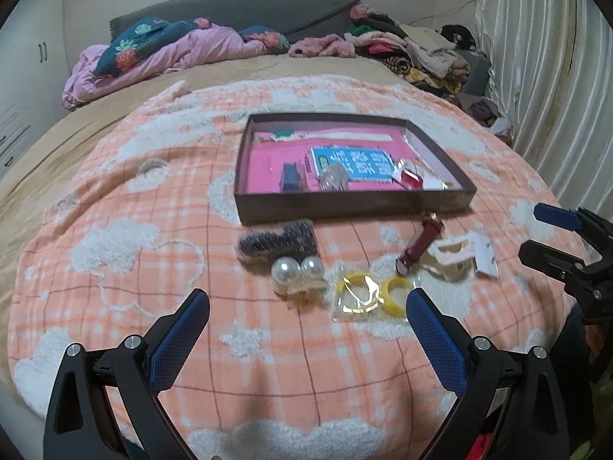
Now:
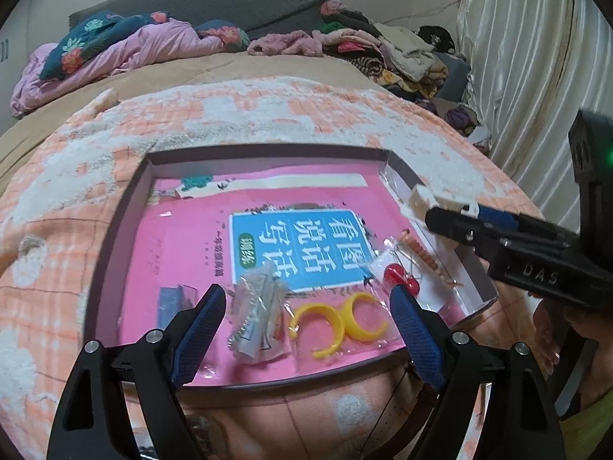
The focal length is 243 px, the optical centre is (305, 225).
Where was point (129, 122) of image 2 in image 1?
[213, 103]
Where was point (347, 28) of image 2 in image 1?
[376, 30]
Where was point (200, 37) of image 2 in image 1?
[245, 41]
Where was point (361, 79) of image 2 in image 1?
[390, 77]
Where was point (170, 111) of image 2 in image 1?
[245, 97]
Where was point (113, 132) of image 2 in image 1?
[201, 109]
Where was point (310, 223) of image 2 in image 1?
[358, 153]
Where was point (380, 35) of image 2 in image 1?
[406, 36]
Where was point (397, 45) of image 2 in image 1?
[422, 44]
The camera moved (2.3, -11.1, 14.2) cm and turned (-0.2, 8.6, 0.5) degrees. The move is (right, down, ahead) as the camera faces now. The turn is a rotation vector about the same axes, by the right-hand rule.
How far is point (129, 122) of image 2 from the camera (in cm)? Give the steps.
Match in image 1: (213, 103)
Lens distortion: too large to triangulate
Depth ≈ 34.0 cm
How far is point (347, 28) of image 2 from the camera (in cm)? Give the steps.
Match in image 1: (376, 30)
Lens distortion: too large to triangulate
Depth ≈ 118.7 cm
